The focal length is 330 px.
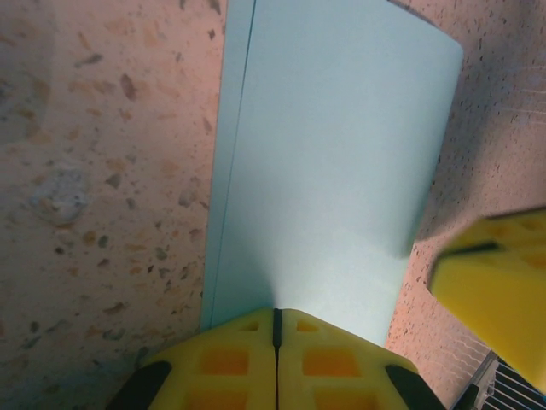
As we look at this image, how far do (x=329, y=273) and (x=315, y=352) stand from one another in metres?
0.041

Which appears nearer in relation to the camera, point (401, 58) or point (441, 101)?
point (401, 58)

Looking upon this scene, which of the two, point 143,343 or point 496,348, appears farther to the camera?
point 496,348

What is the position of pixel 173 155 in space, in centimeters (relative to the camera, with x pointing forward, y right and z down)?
(6.0, -1.8, -0.9)

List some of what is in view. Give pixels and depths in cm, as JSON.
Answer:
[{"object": "table", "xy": [103, 171], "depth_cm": 5.3}, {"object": "paper", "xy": [333, 171], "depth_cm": 9.4}]

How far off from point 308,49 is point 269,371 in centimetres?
6.8

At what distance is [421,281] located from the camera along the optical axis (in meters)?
0.180

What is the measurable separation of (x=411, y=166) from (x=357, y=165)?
0.038 metres

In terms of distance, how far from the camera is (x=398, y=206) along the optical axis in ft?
0.428

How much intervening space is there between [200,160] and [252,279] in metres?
0.035

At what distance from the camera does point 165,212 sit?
0.062 m

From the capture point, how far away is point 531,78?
0.712 ft

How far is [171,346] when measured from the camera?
0.236ft

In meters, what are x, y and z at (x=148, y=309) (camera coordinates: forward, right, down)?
(0.066, -0.025, 0.021)

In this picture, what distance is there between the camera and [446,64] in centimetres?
12.5

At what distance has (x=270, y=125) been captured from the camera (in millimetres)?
74

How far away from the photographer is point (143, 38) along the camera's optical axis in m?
0.051

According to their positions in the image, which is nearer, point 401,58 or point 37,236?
point 37,236
